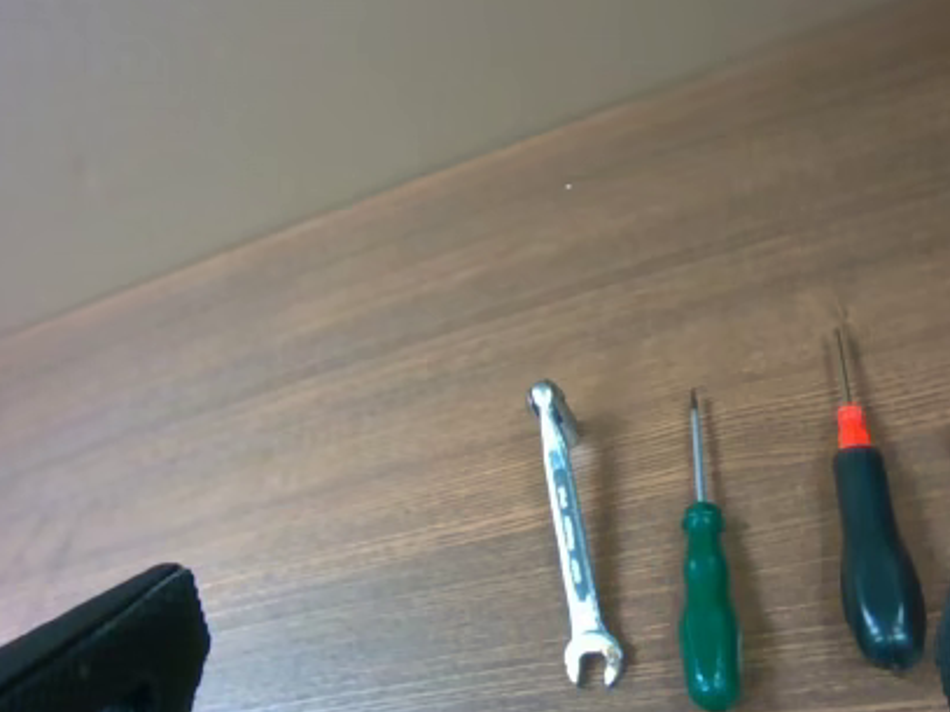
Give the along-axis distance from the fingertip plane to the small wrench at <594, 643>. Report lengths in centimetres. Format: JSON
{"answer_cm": 12.0}
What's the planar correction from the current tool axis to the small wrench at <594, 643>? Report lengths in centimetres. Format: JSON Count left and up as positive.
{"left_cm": -0.8, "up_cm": -13.5}
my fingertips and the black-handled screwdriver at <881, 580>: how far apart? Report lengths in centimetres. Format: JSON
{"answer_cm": 16.8}
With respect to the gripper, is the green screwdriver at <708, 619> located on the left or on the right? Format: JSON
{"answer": "right"}
